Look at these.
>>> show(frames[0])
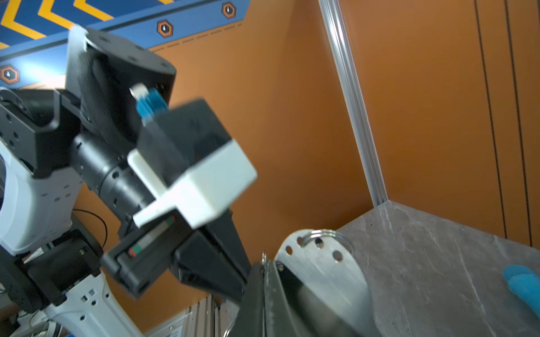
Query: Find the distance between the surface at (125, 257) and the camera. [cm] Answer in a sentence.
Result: The camera sees the surface at (125, 257) at a depth of 11.2 cm.
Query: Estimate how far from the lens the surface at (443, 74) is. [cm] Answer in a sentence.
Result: Along the camera's viewing axis, the surface at (443, 74) is 45.0 cm out.
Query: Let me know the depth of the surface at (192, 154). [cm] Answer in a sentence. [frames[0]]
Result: The surface at (192, 154) appears at a camera distance of 7.6 cm.
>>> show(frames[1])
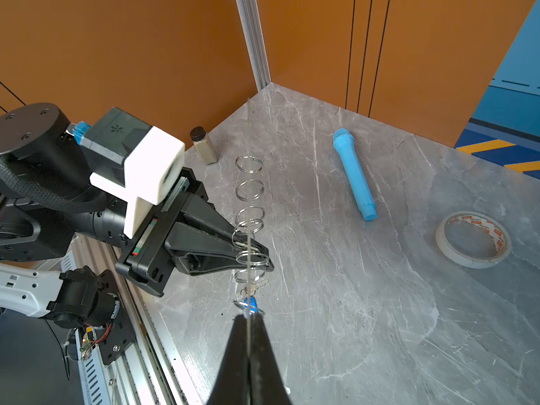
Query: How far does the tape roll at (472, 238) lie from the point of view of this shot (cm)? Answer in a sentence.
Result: Looking through the camera, the tape roll at (472, 238) is about 44.6 cm away.
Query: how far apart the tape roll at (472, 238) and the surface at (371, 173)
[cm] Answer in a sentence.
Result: The direct distance between the tape roll at (472, 238) and the surface at (371, 173) works out to 21.0 cm.
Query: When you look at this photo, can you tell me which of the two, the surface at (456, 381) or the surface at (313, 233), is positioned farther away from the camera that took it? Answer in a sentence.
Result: Measured from the camera, the farther of the surface at (456, 381) and the surface at (313, 233) is the surface at (313, 233).
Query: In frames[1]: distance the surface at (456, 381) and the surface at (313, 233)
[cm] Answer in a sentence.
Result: The vector from the surface at (456, 381) to the surface at (313, 233) has a length of 28.3 cm.
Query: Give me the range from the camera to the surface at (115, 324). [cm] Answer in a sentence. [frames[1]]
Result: Looking through the camera, the surface at (115, 324) is about 46.9 cm away.
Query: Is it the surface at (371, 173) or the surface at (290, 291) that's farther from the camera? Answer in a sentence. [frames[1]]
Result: When the surface at (371, 173) and the surface at (290, 291) are compared by camera distance, the farther is the surface at (371, 173).
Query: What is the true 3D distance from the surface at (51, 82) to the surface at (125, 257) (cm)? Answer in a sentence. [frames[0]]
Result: The 3D distance between the surface at (51, 82) and the surface at (125, 257) comes to 66.2 cm.
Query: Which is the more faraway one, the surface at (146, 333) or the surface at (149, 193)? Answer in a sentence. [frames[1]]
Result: Of the surface at (146, 333) and the surface at (149, 193), the one farther from the camera is the surface at (146, 333).
